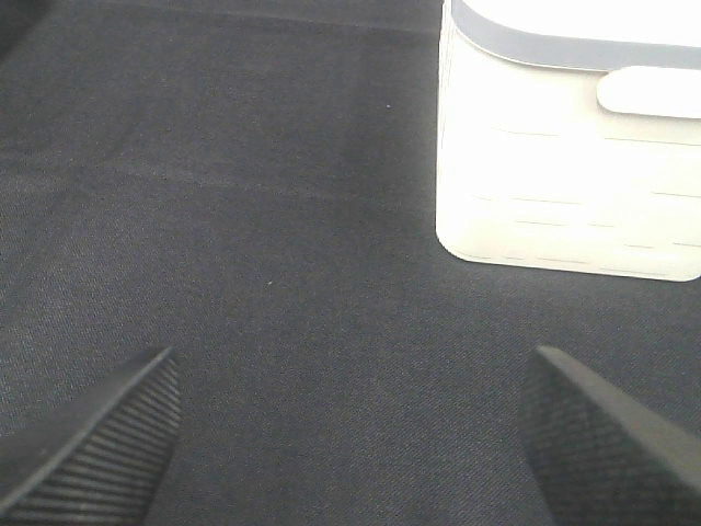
Prompt: Checking: how far is the white bin at column 570, row 144 from my camera right now? Reply in plain English.
Response: Depth: 0.326 m.

Prompt: camera distance: the spot at column 613, row 121 less than the spot at column 71, row 312? Answer yes or no.
Response: Yes

Prompt: Which of these two is further from the camera: the spot at column 438, row 488, the spot at column 257, row 312? Reply in plain English.
Response: That's the spot at column 257, row 312.

